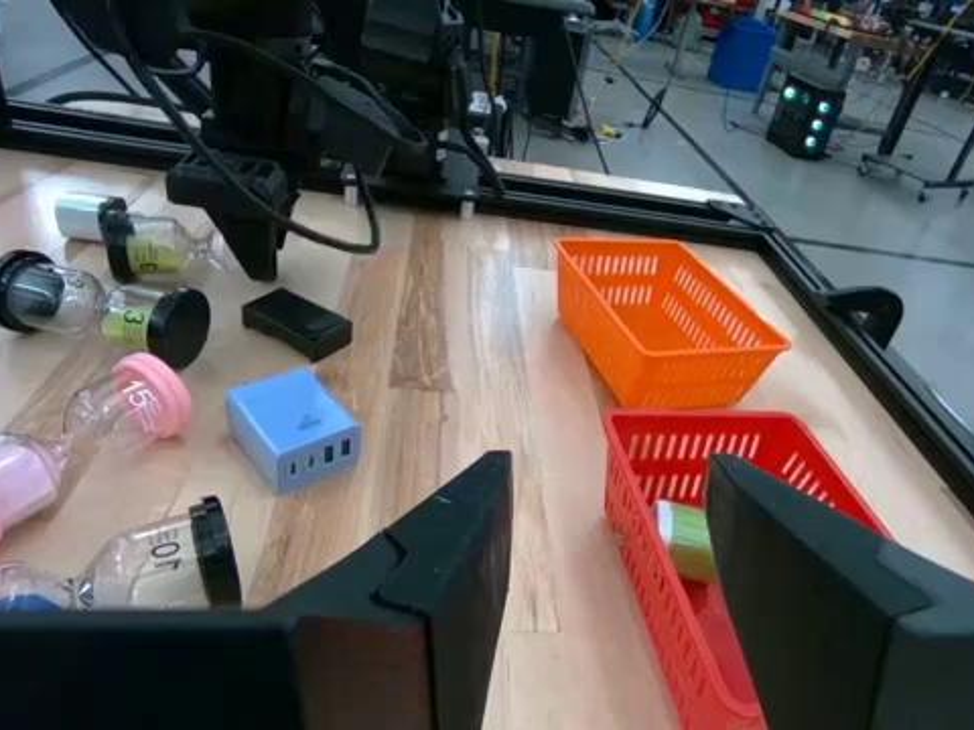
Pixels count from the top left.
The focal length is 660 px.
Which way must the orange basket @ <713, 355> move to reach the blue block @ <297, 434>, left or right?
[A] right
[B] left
[B] left
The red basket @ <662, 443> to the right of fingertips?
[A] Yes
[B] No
[A] Yes
